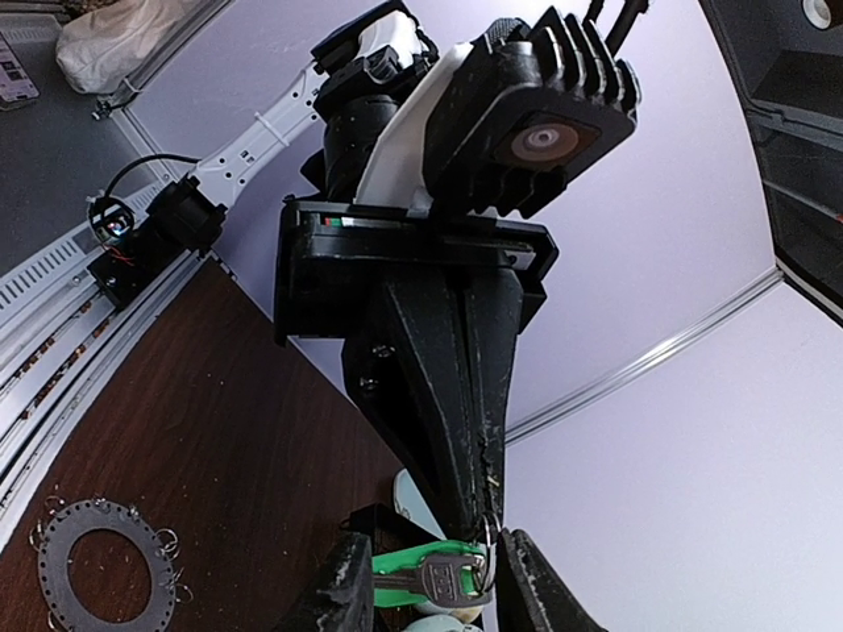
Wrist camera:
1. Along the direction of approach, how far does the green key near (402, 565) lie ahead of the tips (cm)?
1.2
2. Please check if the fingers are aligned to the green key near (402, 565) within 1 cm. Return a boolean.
false
